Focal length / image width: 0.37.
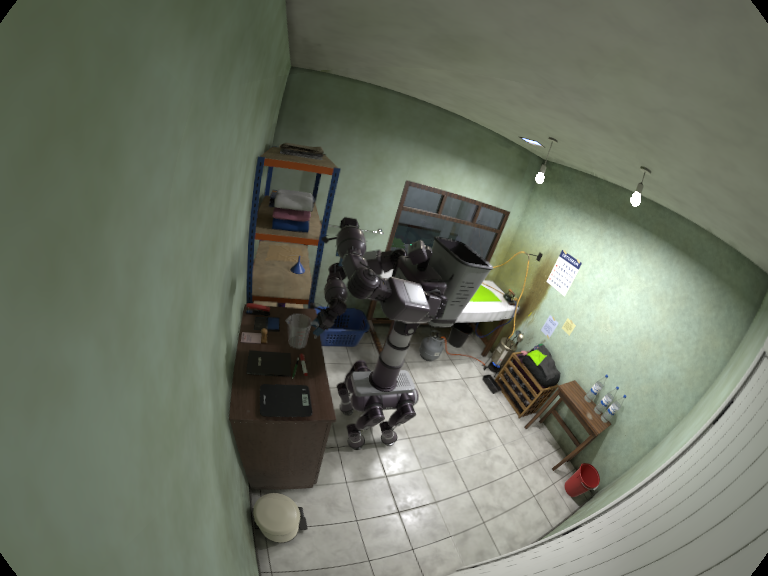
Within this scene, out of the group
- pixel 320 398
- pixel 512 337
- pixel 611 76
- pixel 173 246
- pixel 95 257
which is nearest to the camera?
pixel 95 257

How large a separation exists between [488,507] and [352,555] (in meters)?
1.098

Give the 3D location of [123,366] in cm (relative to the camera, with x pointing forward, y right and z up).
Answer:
(22.0, -30.6, -9.2)

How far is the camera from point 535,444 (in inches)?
88.00

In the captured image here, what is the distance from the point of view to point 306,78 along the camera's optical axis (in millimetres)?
1765

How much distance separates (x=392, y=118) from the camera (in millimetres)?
2148

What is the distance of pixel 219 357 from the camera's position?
0.848 metres

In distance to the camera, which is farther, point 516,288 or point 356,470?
point 516,288

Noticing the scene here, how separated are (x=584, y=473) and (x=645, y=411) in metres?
0.841

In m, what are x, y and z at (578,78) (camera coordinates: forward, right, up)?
(0.640, 0.704, 0.759)

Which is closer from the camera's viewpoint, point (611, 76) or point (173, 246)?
point (173, 246)

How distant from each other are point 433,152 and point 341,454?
2.701 metres

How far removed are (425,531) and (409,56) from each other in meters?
2.858

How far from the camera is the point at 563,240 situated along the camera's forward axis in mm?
2547

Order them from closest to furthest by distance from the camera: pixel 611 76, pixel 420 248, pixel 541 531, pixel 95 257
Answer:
pixel 95 257 < pixel 611 76 < pixel 420 248 < pixel 541 531

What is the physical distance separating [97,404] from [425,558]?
2.022 meters

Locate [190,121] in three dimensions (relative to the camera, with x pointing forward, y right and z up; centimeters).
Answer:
(33.0, -32.1, 27.6)

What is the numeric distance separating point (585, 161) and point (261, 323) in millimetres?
2747

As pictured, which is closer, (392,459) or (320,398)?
(320,398)

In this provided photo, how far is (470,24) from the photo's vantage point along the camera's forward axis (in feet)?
1.982

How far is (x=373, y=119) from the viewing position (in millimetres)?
2113

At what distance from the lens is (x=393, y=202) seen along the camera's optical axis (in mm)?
2592

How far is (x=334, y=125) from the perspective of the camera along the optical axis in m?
2.055
